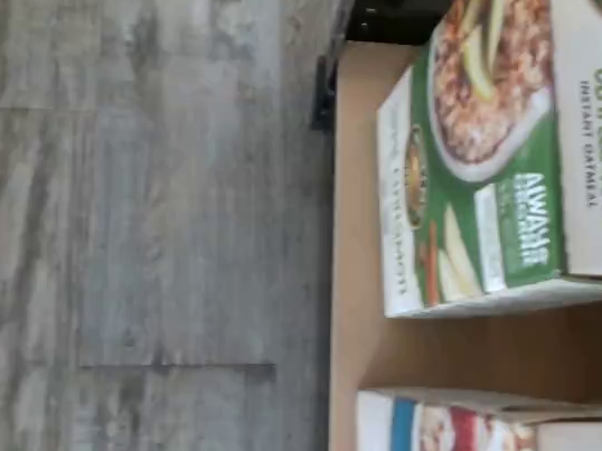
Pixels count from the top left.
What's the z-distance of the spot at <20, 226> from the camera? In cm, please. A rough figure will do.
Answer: 47 centimeters
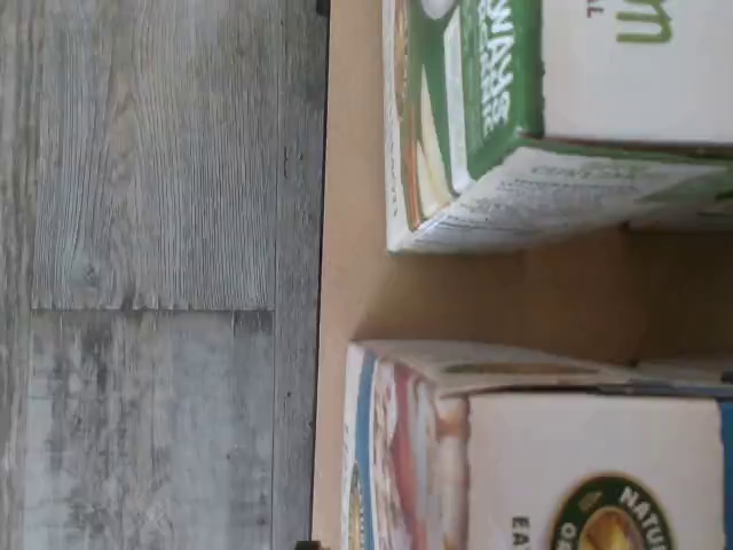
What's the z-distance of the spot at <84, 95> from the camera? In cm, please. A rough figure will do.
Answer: 39 centimeters
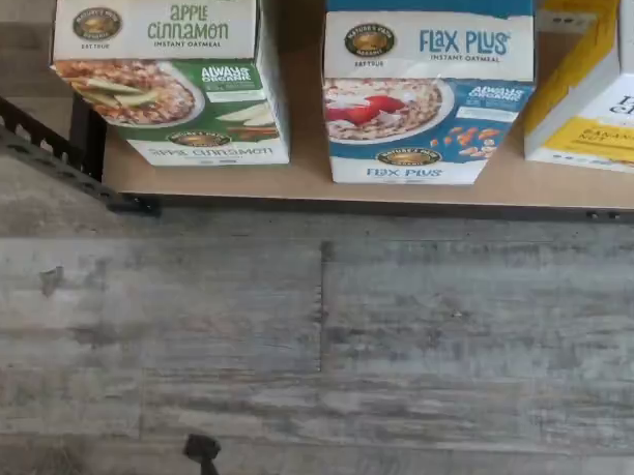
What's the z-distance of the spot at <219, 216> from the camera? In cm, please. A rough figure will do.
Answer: 66 centimeters
